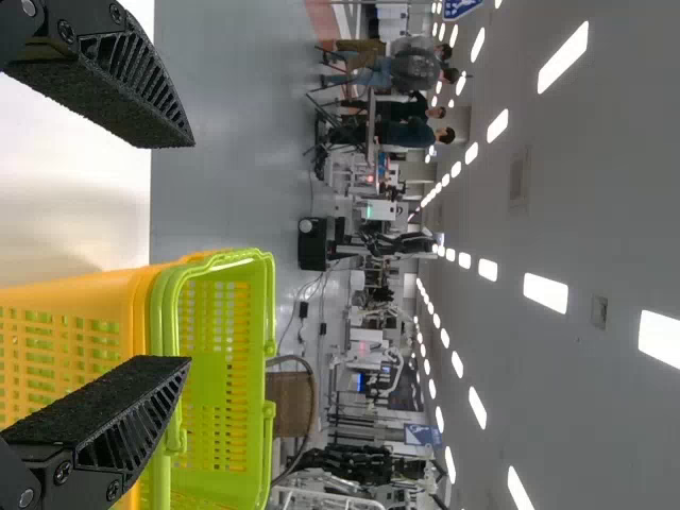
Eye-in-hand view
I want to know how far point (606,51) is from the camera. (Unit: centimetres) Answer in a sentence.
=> Relative to the camera, point (606,51) sits at a depth of 343 centimeters.
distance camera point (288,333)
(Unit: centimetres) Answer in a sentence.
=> The distance from the camera to point (288,333) comes out to 441 centimeters.
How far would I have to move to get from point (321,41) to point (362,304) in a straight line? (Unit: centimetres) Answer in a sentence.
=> In the real scene, point (321,41) and point (362,304) are separated by 520 centimeters, point to point.
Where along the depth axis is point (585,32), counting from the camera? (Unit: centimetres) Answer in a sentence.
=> The distance from the camera to point (585,32) comes out to 374 centimeters.
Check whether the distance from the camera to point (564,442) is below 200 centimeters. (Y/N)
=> N.
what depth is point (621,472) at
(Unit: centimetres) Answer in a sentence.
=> The photo places point (621,472) at a depth of 292 centimeters.
